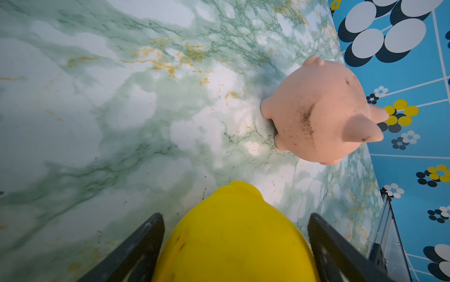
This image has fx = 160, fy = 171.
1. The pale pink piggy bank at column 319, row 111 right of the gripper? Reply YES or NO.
YES.
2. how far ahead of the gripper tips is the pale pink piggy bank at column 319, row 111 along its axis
7.7 cm.
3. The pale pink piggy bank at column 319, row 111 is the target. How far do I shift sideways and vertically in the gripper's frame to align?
Right by 8.1 cm / up by 3.9 cm.
